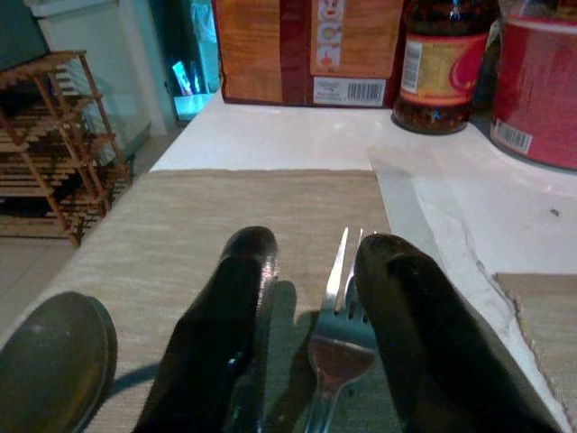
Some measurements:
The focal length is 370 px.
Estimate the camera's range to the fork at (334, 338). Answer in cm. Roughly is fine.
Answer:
Around 14 centimeters.
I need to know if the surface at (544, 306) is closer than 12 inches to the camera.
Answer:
Yes.
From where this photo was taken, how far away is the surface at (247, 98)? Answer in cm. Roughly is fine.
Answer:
Around 36 centimeters.
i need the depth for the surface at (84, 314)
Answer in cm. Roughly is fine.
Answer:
Around 15 centimeters.
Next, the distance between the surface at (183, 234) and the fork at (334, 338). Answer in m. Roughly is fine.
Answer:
Around 0.10 meters.
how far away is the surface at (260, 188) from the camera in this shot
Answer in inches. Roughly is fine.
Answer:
Around 9 inches.
